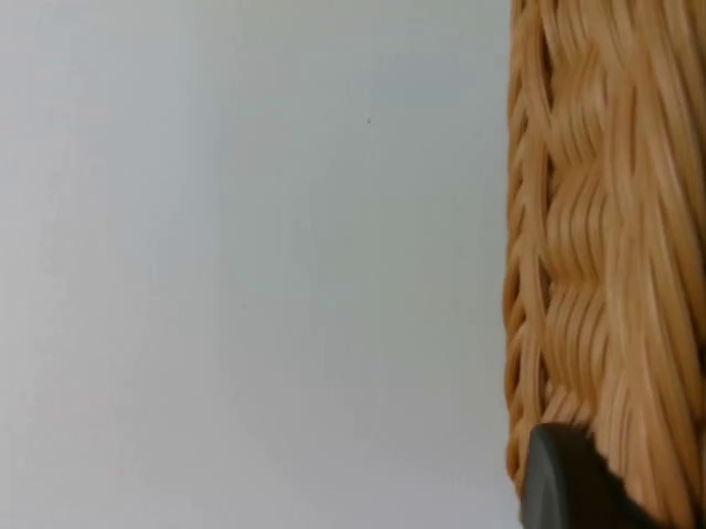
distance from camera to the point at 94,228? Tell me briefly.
The point at 94,228 sits about 21.5 cm away.
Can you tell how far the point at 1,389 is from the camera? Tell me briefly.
That's 20.9 cm.
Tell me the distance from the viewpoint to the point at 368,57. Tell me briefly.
22.3 cm from the camera.
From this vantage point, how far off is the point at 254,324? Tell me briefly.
The camera is 22.1 cm from the point at 254,324.
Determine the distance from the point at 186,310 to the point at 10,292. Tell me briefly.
My estimate is 5.3 cm.
